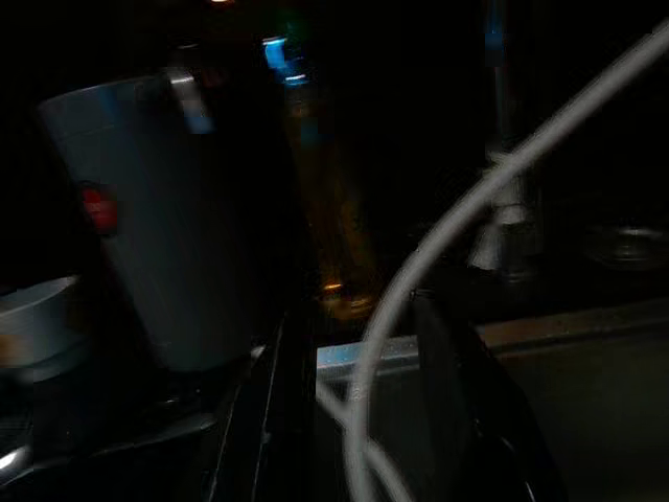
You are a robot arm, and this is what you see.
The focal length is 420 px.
depth offset the surface at (x=308, y=94) relative to the surface at (x=429, y=309)	24.0 cm
the surface at (x=164, y=367) z distance from camera	37.1 cm
which nearer the surface at (x=358, y=224) vs the surface at (x=48, y=118)	the surface at (x=48, y=118)
the surface at (x=21, y=443) depth	29.8 cm
estimated depth of the surface at (x=335, y=185)	36.1 cm
true distance the surface at (x=308, y=94) to the surface at (x=21, y=443)	33.3 cm
